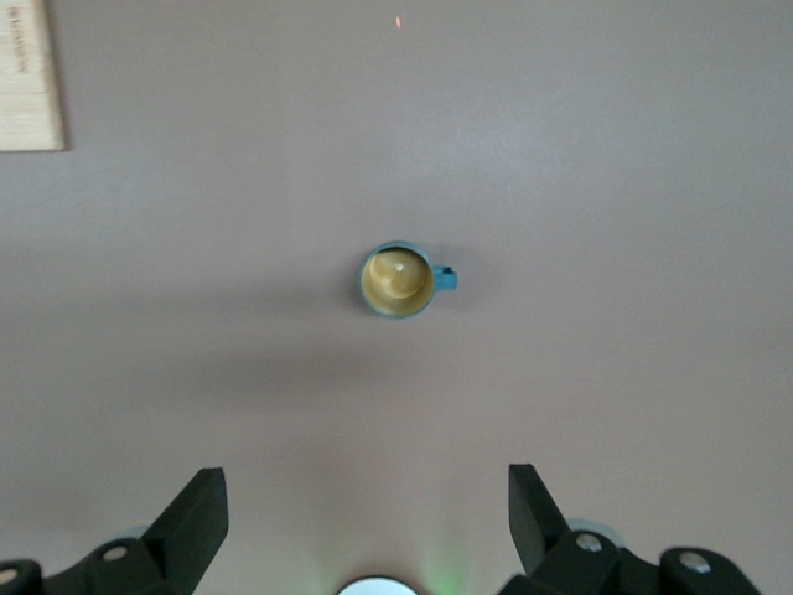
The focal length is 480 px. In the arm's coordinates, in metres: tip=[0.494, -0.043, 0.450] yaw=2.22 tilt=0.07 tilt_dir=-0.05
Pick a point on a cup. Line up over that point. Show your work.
Cup: pixel (399, 282)
Going straight down, the gripper lands at: (404, 285)
Offset right in the image: about -0.006 m
Offset up in the image: about 0.004 m
Image right, in the arm's axes = (cos(yaw), sin(yaw)) = (cos(2.22), sin(2.22)) = (-0.605, 0.797)
Image up, in the arm's axes = (-sin(yaw), cos(yaw)) = (-0.797, -0.605)
Move = offset right * image right + offset up * image up = -0.006 * (-0.605, 0.797) + 0.004 * (-0.797, -0.605) = (0.000, -0.007) m
Target = tip + move = (0.494, -0.043) + (0.000, -0.007) = (0.494, -0.050) m
Length of the move = sqrt(0.000^2 + (-0.007)^2) = 0.007 m
Lined up to begin with (within 0.02 m)? 0.007 < 0.02, so yes
